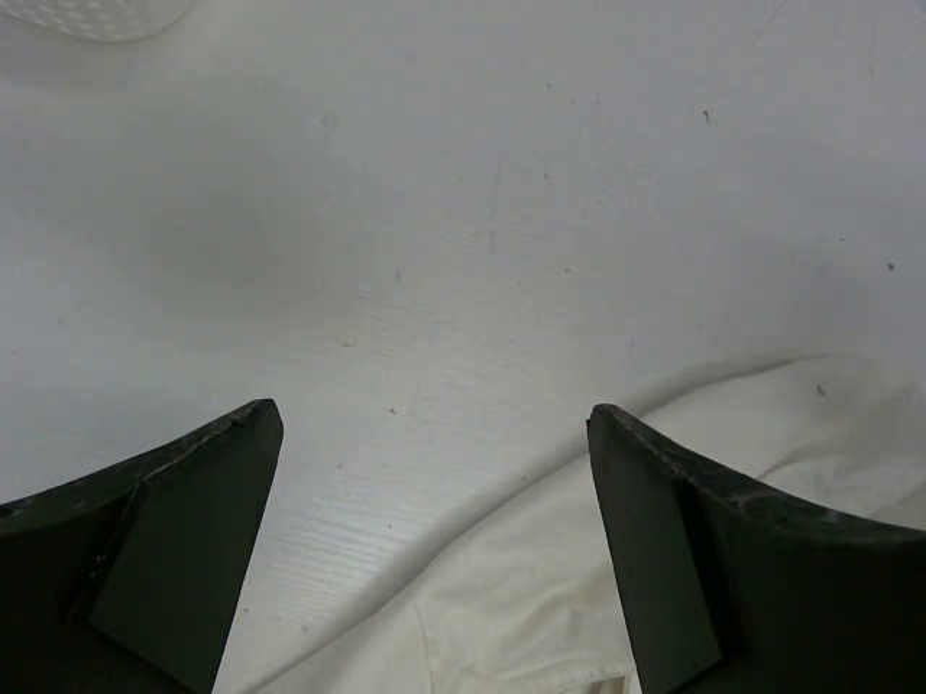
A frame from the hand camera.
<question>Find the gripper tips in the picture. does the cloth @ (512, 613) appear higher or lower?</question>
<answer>lower</answer>
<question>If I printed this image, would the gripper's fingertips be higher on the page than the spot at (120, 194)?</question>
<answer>no</answer>
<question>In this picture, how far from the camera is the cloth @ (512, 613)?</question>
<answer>337 mm</answer>
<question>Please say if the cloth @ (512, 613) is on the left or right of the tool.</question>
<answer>right</answer>
